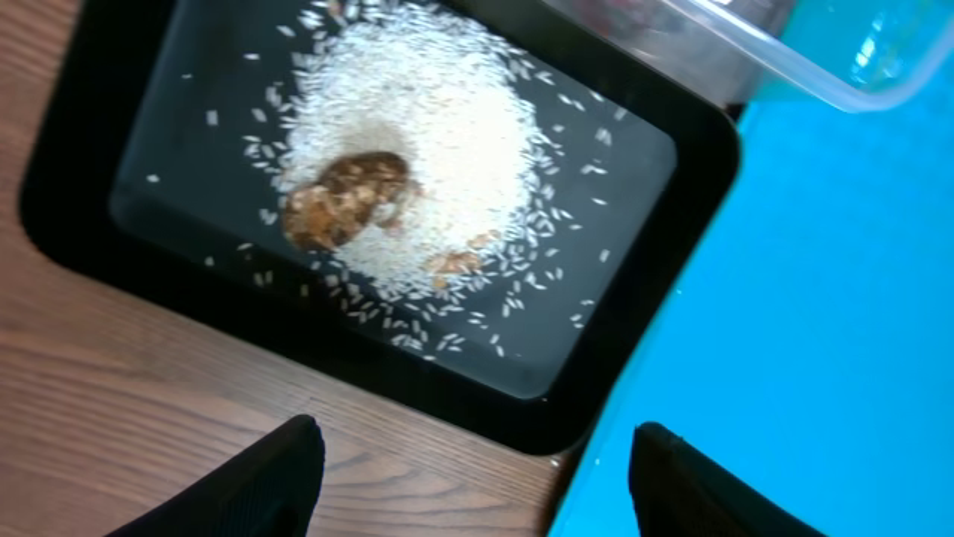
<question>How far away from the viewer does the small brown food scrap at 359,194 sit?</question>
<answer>22 cm</answer>
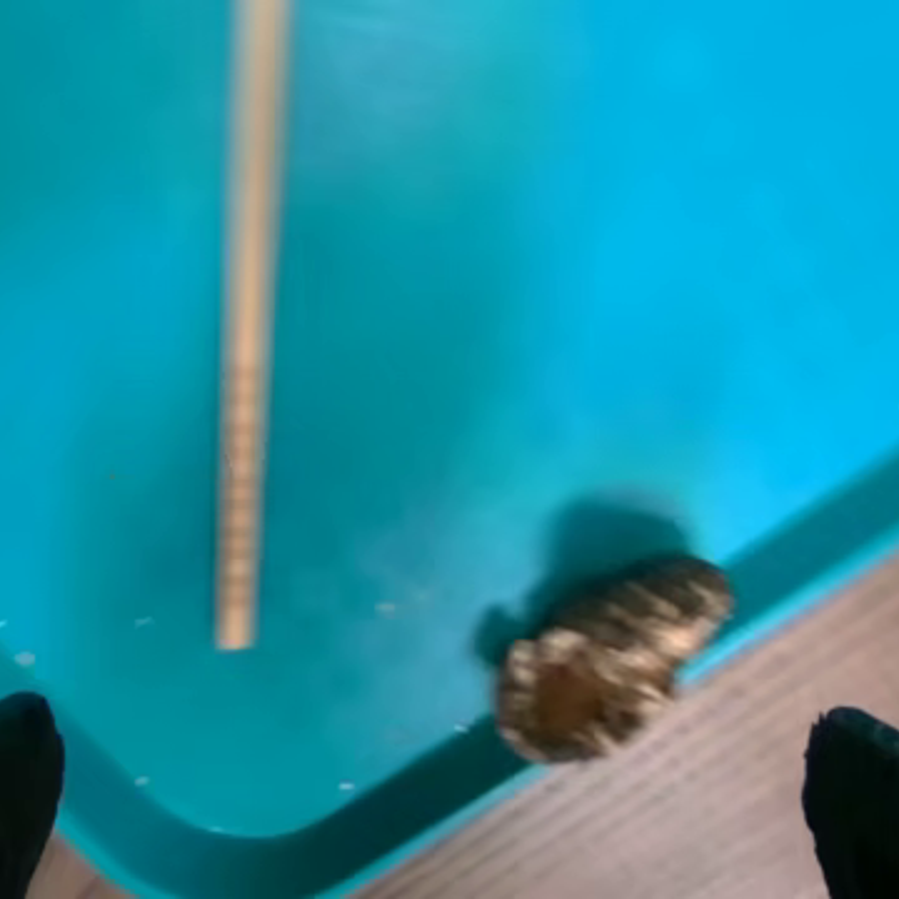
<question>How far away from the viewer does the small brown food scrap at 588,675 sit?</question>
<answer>20 cm</answer>
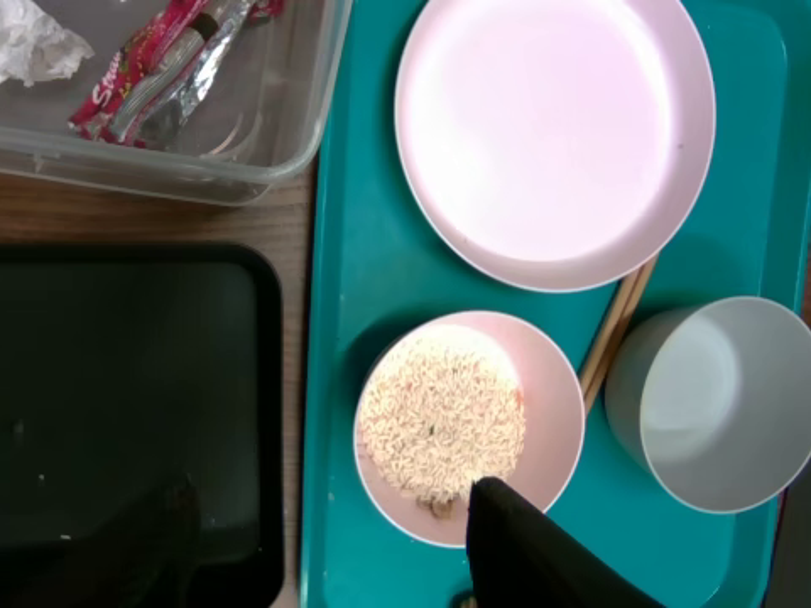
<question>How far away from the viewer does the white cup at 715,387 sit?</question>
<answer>34 cm</answer>
